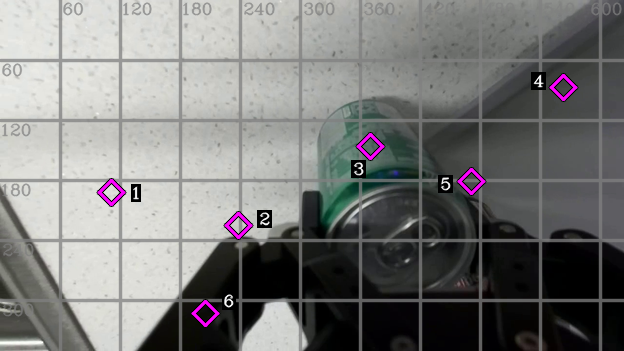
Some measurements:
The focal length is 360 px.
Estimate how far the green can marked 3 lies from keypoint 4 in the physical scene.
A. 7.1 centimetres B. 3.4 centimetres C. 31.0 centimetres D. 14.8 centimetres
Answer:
D
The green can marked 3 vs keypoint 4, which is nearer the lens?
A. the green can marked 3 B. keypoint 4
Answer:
A
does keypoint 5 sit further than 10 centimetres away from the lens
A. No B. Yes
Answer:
B
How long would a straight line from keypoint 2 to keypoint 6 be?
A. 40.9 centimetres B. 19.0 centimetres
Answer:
B
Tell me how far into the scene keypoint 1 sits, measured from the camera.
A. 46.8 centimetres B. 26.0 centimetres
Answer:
B
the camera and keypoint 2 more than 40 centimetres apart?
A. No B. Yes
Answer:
A
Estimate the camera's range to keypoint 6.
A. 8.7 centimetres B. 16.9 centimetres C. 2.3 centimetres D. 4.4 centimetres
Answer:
A
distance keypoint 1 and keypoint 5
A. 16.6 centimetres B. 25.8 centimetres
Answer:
B
